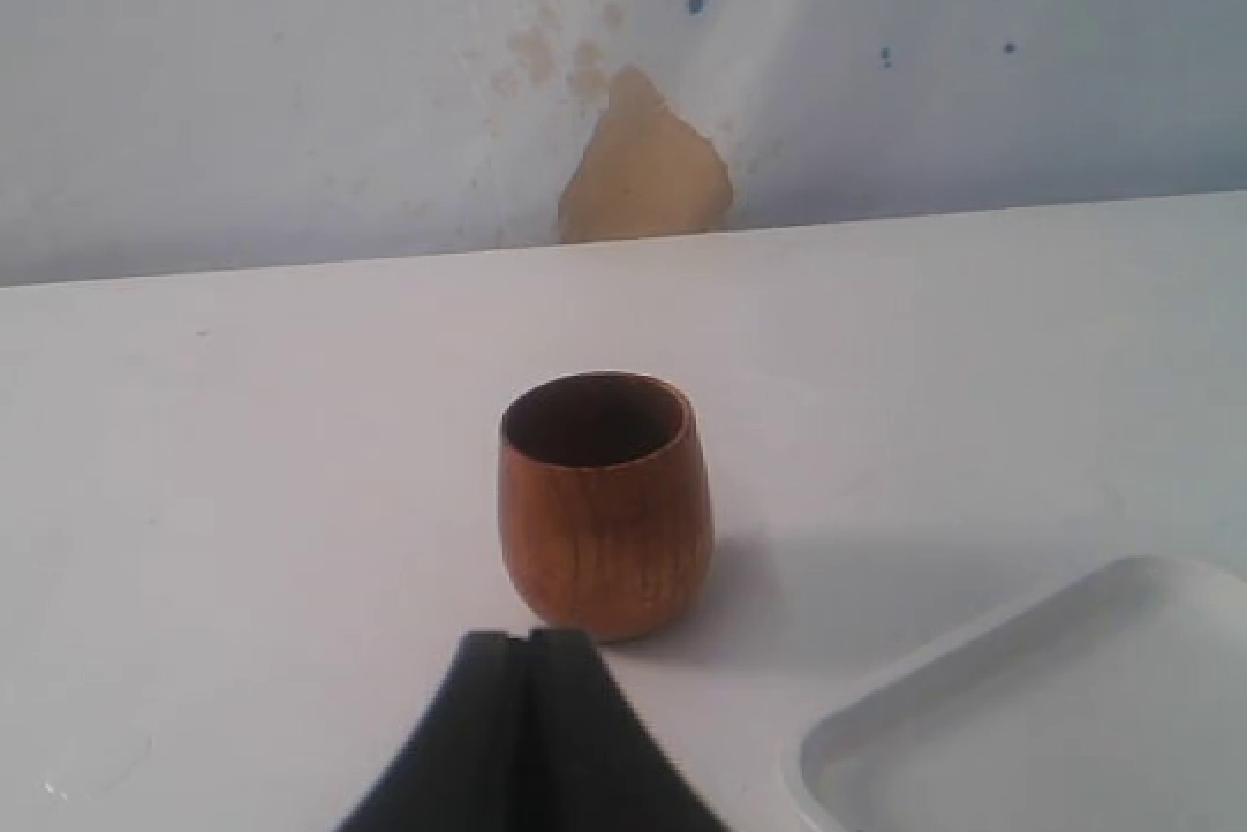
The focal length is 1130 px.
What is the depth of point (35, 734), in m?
0.40
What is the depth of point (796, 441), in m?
0.49
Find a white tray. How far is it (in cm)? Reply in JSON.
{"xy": [1033, 787], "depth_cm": 32.3}
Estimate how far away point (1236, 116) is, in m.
0.66
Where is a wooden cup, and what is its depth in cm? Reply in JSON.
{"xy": [605, 487], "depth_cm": 35.8}
